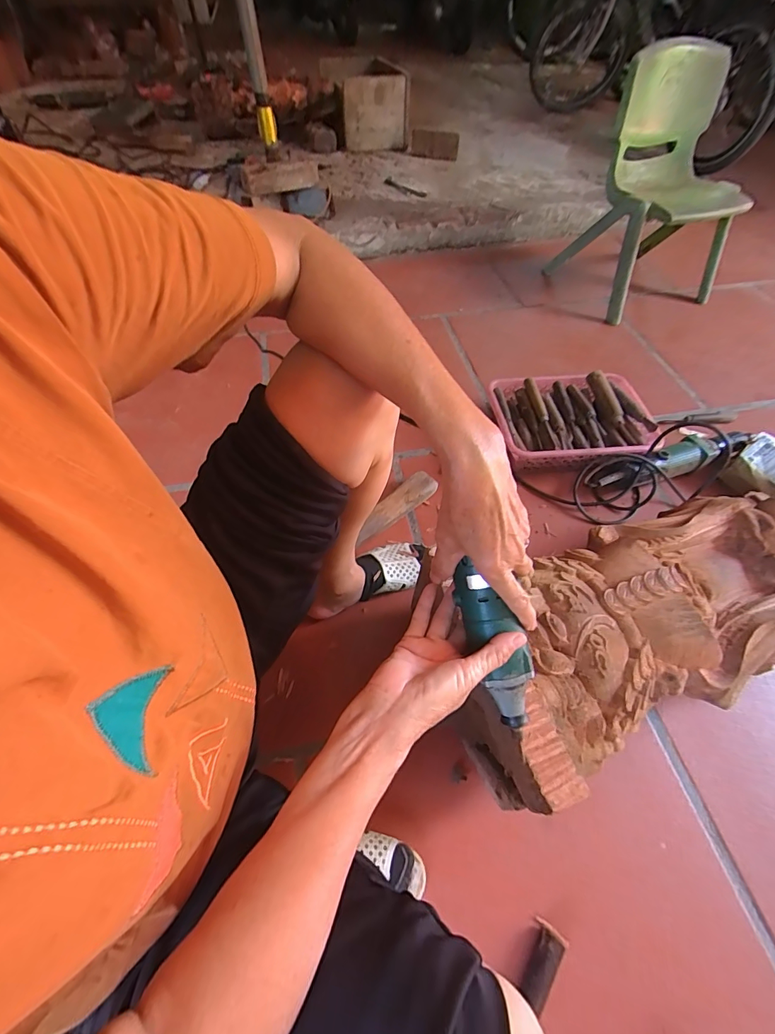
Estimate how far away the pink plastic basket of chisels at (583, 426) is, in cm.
88.9
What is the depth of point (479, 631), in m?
0.363
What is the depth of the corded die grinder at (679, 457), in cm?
85.1
